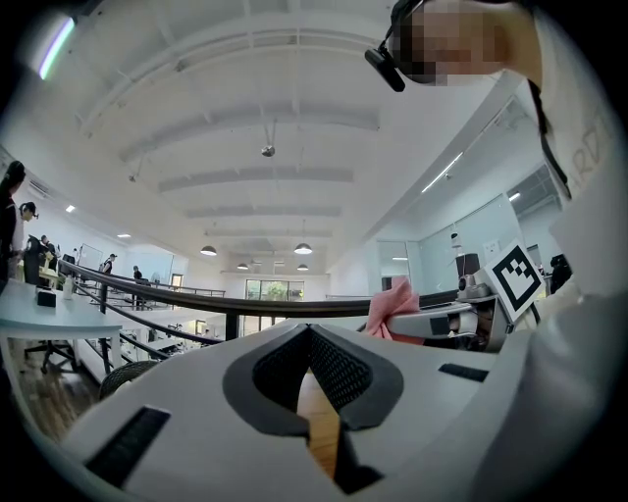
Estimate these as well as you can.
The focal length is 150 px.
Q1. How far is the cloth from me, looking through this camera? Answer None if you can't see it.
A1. About 0.16 m

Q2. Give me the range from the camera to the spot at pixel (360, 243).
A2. About 3.64 m

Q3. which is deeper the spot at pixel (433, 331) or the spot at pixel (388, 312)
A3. The spot at pixel (388, 312)

